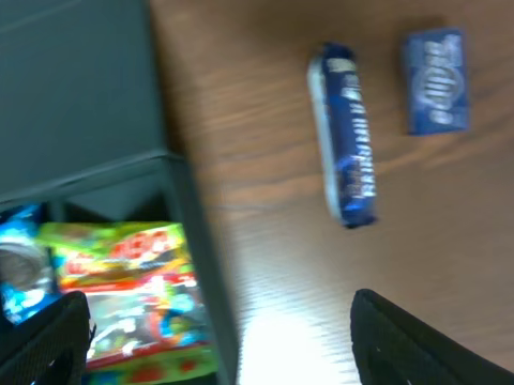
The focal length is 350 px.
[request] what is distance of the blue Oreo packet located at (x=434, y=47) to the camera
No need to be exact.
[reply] Estimated at 0.26 m.
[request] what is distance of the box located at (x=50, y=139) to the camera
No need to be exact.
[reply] Estimated at 0.26 m.
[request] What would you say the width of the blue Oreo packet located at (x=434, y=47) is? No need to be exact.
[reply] About 0.04 m across.
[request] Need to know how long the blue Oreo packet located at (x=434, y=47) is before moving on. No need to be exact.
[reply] It comes to about 0.08 m.
